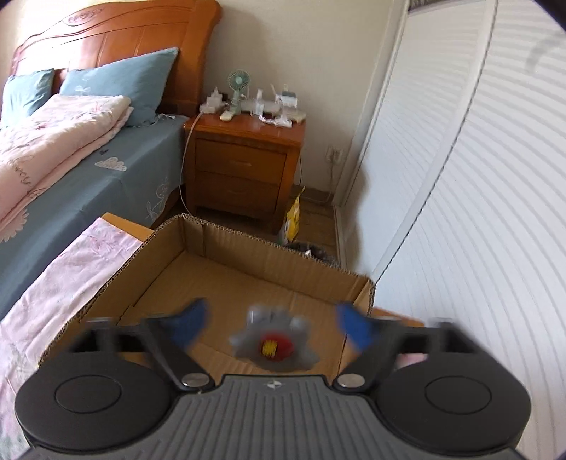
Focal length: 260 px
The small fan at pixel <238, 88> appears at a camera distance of 100 cm.
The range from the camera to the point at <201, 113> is 102 cm.
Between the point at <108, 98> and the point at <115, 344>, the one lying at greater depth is the point at <108, 98>.
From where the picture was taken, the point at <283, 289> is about 33 cm away.
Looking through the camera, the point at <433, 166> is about 52 cm away.
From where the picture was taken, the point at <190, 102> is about 102 cm away.
